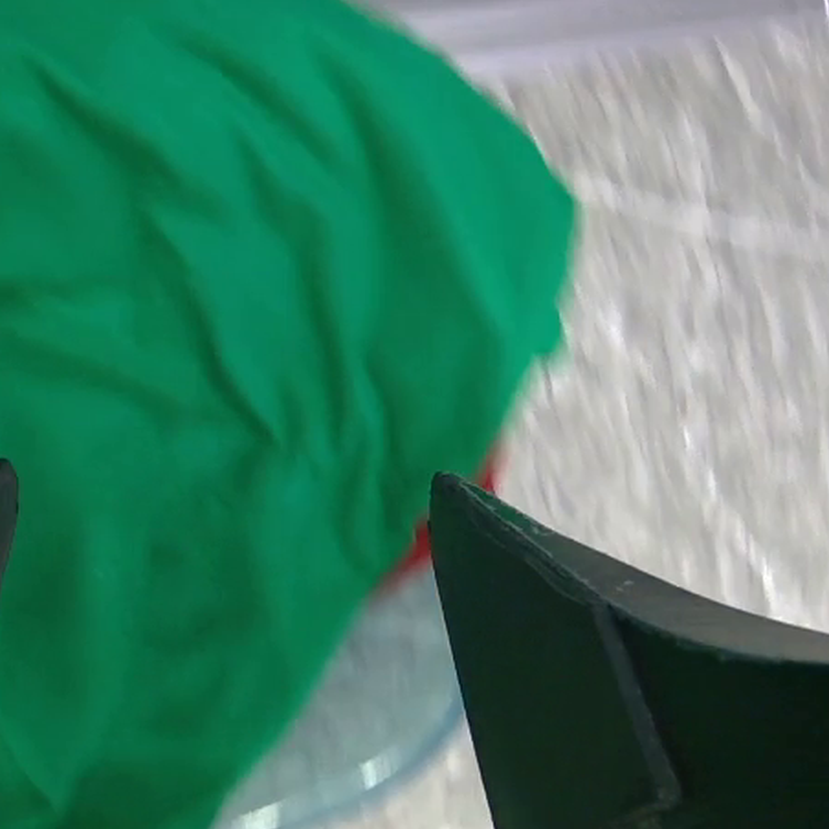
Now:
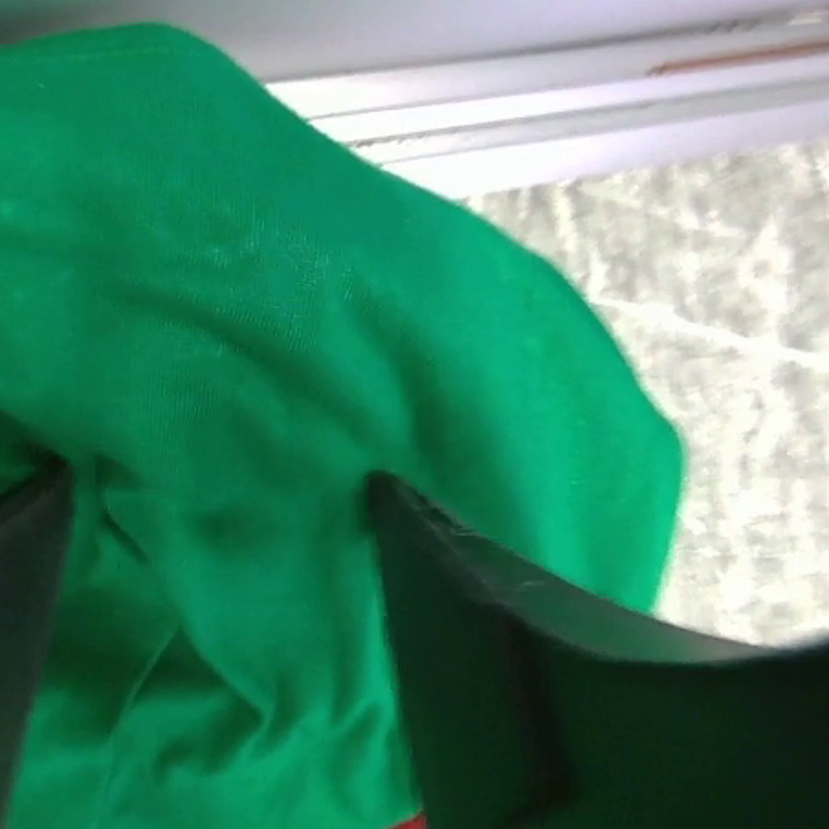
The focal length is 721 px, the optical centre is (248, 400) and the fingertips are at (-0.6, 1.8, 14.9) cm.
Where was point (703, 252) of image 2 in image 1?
[629, 131]
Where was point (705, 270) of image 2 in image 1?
[632, 147]
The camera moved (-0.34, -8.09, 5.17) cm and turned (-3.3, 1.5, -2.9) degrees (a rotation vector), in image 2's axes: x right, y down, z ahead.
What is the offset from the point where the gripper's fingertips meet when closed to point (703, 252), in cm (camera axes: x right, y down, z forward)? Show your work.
Same point in image 1: (629, 131)
Lens distortion: small
With the camera's turn undone = (629, 131) rotated by (3.3, -1.5, 2.9) degrees = (628, 106)
Shift in y = 106 − 252 = -146 px
Pixels from centre = 106 − 400 = -294 px
Depth = (focal length × move down − pixels from centre × move ahead) ÷ shift = (721 × (-8.09) − (-294) × 5.17) ÷ (-146) = (-5832.89 − (-1519.98)) ÷ (-146) = -4312.91 ÷ (-146) = 29.5 cm
Right of the camera ≈ 18.9 cm
Down from the camera ≈ -6.2 cm
From the fingertips = (right, down, depth) − fingertips = (18.9, -6.2, 29.5) − (-0.6, 1.8, 14.9) = (19.5, -8.0, 14.6) cm
If I closed now, would that point be between the fingertips? no
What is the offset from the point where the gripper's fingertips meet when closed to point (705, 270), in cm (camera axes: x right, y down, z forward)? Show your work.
Same point in image 1: (632, 147)
Lens distortion: small
With the camera's turn undone = (632, 147) rotated by (3.3, -1.5, 2.9) degrees = (629, 123)
Shift in y = 123 − 270 = -147 px
Pixels from centre = 123 − 400 = -277 px
Depth = (focal length × move down − pixels from centre × move ahead) ÷ shift = (721 × (-8.09) − (-277) × 5.17) ÷ (-147) = (-5832.89 − (-1432.09)) ÷ (-147) = -4400.8 ÷ (-147) = 29.9 cm
Right of the camera ≈ 19.2 cm
Down from the camera ≈ -5.5 cm
From the fingertips = (right, down, depth) − fingertips = (19.2, -5.5, 29.9) − (-0.6, 1.8, 14.9) = (19.8, -7.3, 15.0) cm
If I closed now, would that point be between the fingertips? no
